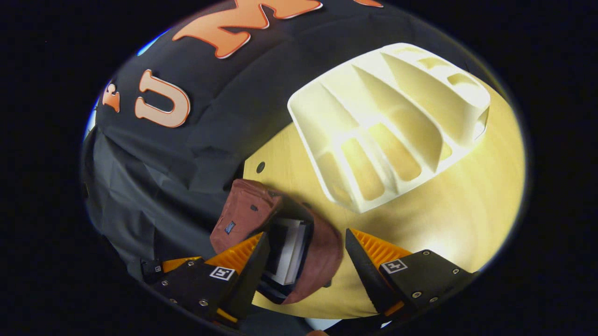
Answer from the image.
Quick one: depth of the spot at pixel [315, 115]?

Depth: 29.7 cm.

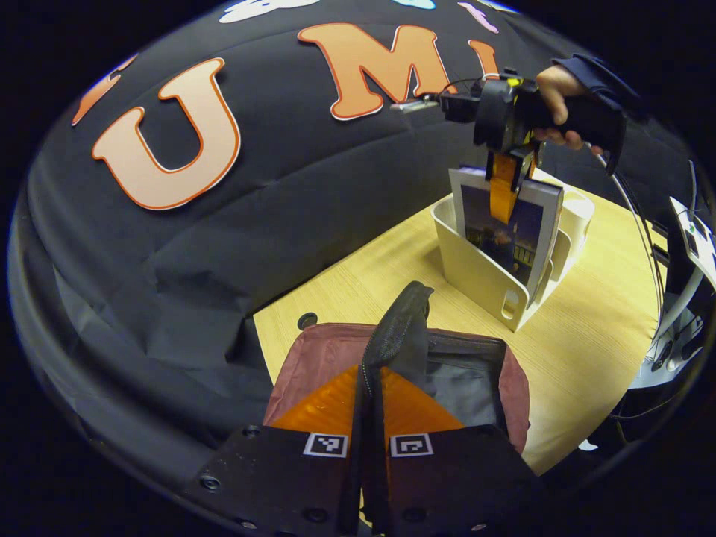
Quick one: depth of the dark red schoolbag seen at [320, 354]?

Depth: 35.3 cm.

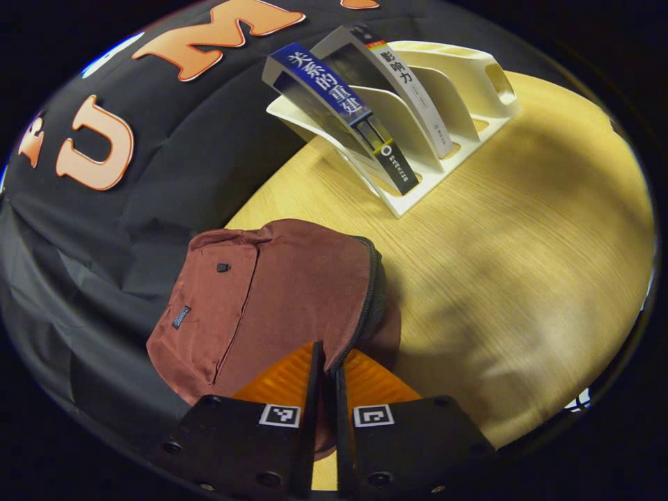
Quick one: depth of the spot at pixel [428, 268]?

Depth: 19.7 cm.

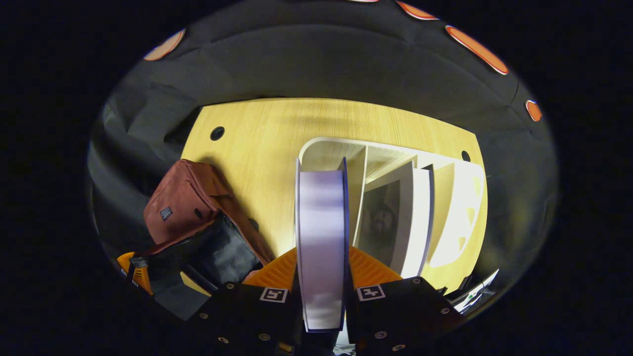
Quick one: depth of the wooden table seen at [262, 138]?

Depth: 39.5 cm.

